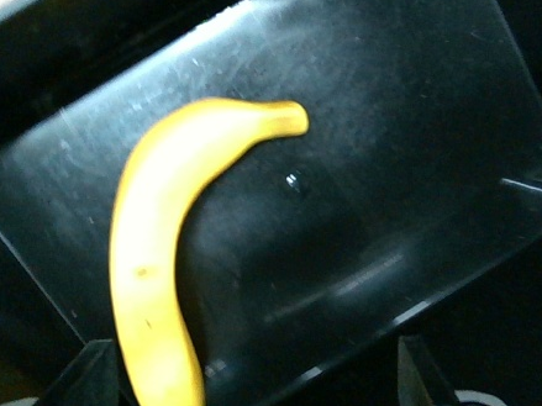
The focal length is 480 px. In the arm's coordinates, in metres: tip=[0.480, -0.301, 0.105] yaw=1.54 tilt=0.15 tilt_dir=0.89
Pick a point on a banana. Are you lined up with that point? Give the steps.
Banana: pixel (196, 141)
Where the gripper would land: (249, 244)
Offset right in the image ≈ -0.024 m
Offset up in the image ≈ 0.063 m
Image right, in the arm's axes = (cos(yaw), sin(yaw)) = (cos(1.54), sin(1.54)) = (0.031, 1.000)
Image up, in the arm's axes = (-sin(yaw), cos(yaw)) = (-1.000, 0.031)
Move = offset right * image right + offset up * image up = -0.024 * (0.031, 1.000) + 0.063 * (-1.000, 0.031) = (-0.064, -0.022) m
Target = tip + move = (0.480, -0.301) + (-0.064, -0.022) = (0.416, -0.323) m
Distance to move = sqrt((-0.064)^2 + (-0.022)^2) = 0.068 m
Lined up (within 0.02 m)? 0.068 >= 0.02, so no
